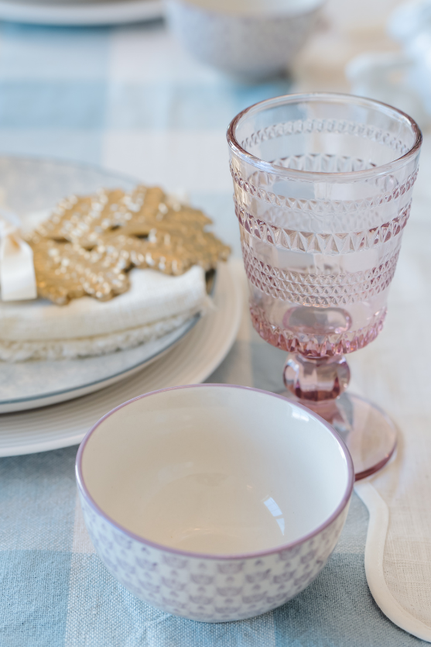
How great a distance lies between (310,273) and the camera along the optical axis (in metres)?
0.37

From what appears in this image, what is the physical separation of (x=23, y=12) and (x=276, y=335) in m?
0.72

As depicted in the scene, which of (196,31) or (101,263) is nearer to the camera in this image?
(101,263)

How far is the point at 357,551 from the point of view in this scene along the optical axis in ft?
1.20

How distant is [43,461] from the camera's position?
16.3 inches

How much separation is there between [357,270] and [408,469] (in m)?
0.13

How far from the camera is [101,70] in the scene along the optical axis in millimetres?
860

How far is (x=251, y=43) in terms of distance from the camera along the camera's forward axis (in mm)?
768

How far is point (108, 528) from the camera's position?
0.28 meters

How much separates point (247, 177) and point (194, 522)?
174 millimetres

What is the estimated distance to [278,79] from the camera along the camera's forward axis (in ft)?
2.77

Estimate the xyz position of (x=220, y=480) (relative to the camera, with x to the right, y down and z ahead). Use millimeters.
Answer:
(3, 80, 370)

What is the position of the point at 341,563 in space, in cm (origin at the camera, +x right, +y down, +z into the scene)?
(6, 12, 36)

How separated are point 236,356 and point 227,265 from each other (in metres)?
0.08

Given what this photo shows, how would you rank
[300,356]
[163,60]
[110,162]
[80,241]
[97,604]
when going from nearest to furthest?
[97,604] → [300,356] → [80,241] → [110,162] → [163,60]

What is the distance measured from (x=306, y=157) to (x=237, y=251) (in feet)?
0.60

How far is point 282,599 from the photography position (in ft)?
0.98

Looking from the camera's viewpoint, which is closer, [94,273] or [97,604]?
[97,604]

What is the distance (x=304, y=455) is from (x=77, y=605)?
0.13 meters

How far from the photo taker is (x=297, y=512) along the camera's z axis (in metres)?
0.35

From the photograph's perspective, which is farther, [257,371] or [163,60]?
[163,60]

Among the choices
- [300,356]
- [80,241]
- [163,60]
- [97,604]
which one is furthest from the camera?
[163,60]

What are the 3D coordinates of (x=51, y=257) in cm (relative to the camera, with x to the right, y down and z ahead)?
(-11, -4, 46)
